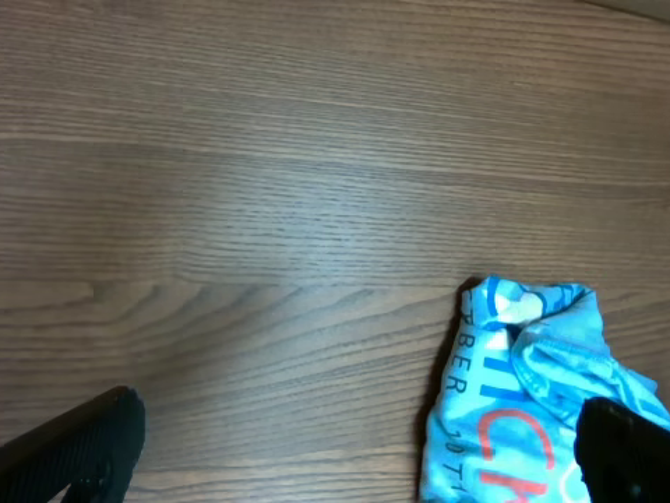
In this image, the depth of the spot at pixel (617,31) is roughly 395 millimeters.
A string stretched from the spot at pixel (203,313) to the spot at pixel (468,446) would measure 204 millimeters.
The camera is separated from the spot at pixel (162,331) by 302 millimeters.
